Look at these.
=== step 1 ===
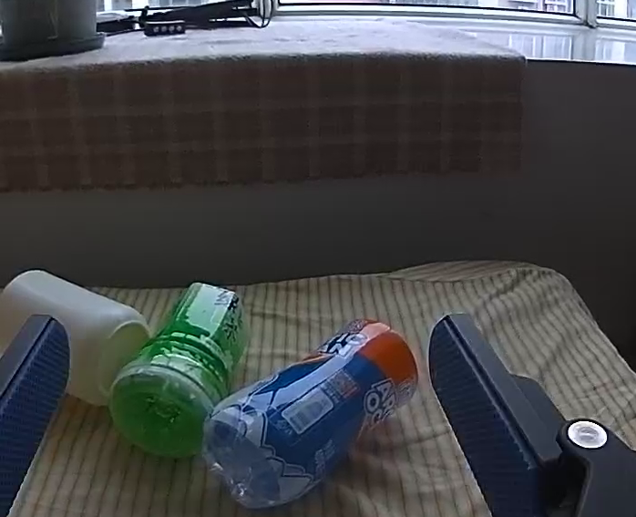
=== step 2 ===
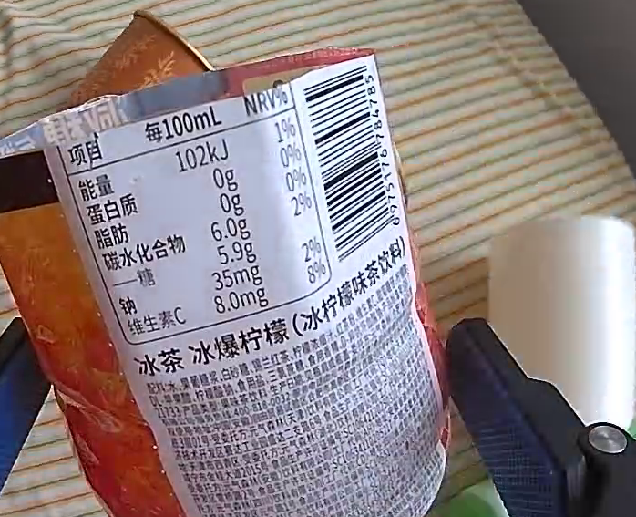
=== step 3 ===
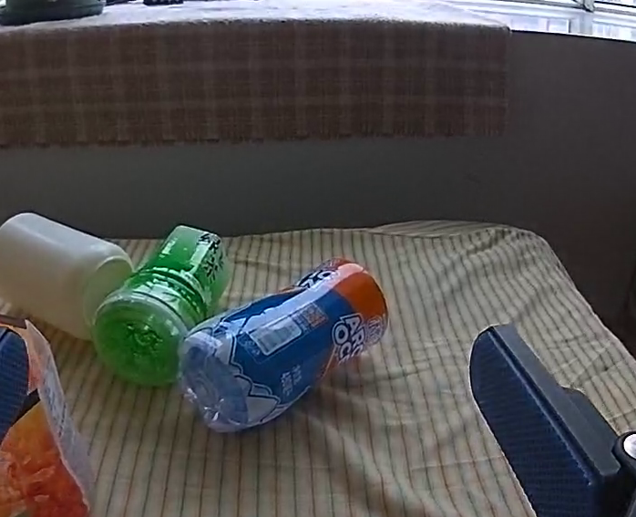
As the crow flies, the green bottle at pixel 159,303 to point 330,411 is 119 mm.
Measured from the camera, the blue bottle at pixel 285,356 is 295 mm away.
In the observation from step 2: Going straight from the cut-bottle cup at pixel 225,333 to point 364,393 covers 26 mm.
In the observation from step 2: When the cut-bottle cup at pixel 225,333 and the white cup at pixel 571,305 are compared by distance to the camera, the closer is the cut-bottle cup.
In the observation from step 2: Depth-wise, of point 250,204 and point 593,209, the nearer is point 250,204.
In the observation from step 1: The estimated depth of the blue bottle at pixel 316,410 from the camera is 282 mm.
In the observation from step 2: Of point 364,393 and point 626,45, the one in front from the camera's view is point 364,393.
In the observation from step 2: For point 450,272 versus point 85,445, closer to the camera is point 85,445.
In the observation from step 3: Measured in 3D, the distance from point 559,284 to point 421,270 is 125 mm.
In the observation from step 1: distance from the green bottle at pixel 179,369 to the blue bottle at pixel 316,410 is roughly 79 mm
